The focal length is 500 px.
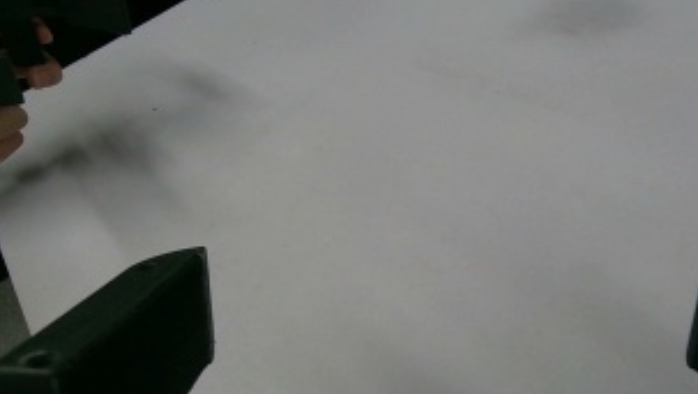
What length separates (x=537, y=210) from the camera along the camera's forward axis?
210 millimetres

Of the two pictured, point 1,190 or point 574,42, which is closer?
point 574,42

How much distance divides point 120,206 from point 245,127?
0.090m

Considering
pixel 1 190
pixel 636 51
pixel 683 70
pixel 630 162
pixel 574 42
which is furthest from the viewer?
pixel 1 190

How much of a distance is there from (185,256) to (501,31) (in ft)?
0.931

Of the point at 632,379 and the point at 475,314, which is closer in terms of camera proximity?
the point at 632,379

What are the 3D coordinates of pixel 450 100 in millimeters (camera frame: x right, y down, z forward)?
(58, -55, 284)

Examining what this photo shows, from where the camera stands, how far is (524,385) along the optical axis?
0.530 feet

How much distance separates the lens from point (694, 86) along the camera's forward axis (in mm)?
227

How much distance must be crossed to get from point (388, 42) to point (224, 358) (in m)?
0.238

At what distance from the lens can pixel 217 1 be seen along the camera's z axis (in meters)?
0.521

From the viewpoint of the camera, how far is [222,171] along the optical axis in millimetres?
311

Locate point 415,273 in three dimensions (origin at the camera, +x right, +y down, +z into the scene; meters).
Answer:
(0.029, 0.032, 0.210)

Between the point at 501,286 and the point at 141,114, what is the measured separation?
1.033ft

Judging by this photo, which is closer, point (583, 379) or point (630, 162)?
point (583, 379)

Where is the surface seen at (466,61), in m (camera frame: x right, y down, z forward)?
(0.073, -0.083, 0.305)

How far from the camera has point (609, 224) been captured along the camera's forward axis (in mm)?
193

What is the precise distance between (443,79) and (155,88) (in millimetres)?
244

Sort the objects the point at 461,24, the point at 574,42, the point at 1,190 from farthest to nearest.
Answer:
the point at 1,190 > the point at 461,24 > the point at 574,42

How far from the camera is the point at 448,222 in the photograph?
8.77 inches

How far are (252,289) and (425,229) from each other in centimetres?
8.5

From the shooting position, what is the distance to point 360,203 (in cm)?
25.1

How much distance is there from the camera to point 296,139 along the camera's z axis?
1.010ft
